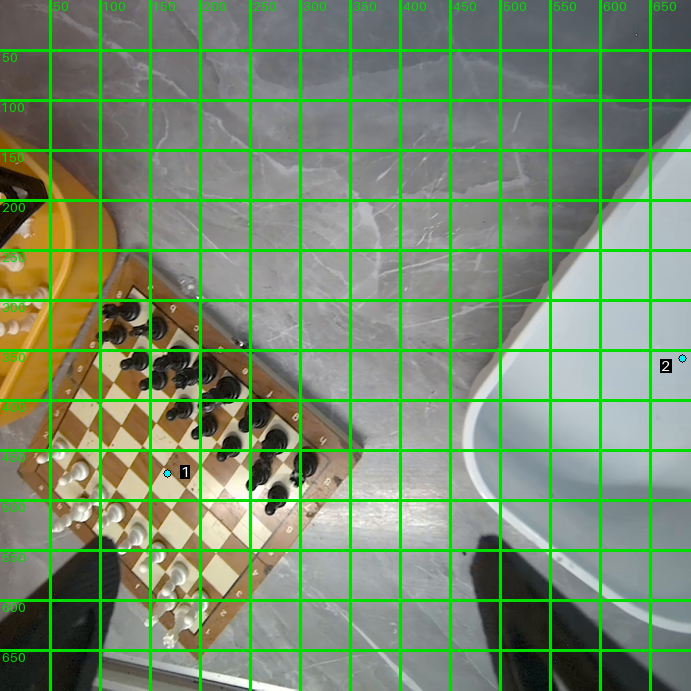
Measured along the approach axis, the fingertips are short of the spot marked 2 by 13.8 centimeters.
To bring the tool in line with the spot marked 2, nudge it right.
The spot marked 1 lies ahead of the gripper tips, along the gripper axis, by 18.5 centimeters.
